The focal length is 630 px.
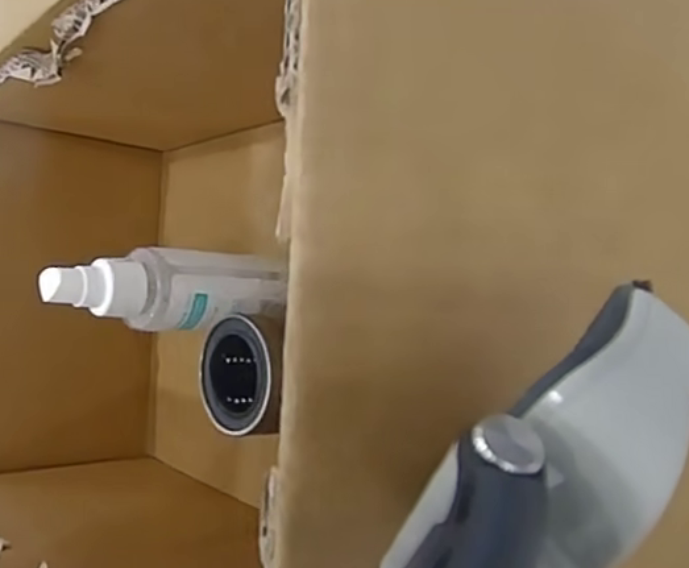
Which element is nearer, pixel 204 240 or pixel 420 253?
pixel 420 253

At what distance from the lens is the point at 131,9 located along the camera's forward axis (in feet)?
0.697

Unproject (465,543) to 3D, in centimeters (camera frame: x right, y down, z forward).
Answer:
(1.3, 2.9, 7.6)

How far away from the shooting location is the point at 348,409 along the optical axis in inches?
4.57

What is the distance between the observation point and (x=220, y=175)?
1.277ft

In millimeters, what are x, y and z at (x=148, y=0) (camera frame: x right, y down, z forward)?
(-68, -100, 207)

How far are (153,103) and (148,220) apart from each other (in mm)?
121

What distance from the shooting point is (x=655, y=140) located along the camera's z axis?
0.490 feet

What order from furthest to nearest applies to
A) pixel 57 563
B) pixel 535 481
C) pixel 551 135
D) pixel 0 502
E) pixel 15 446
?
1. pixel 15 446
2. pixel 0 502
3. pixel 57 563
4. pixel 551 135
5. pixel 535 481

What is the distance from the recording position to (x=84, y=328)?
39.8cm

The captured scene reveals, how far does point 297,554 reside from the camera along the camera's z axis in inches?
4.66

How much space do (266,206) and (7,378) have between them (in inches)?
7.73

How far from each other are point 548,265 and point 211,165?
11.75 inches

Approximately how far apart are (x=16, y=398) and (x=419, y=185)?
0.342 metres

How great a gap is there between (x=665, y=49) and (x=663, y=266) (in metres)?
0.048

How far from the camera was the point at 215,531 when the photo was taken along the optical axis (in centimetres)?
31.5

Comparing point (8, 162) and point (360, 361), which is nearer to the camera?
point (360, 361)

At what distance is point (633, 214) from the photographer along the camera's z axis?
0.476 feet

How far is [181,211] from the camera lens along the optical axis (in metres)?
0.416

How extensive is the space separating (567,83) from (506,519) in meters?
0.095

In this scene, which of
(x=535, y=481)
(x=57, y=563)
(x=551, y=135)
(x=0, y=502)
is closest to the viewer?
(x=535, y=481)

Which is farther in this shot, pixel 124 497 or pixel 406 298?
pixel 124 497

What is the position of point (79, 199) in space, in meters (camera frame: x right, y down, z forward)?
(-0.174, -0.056, 0.388)
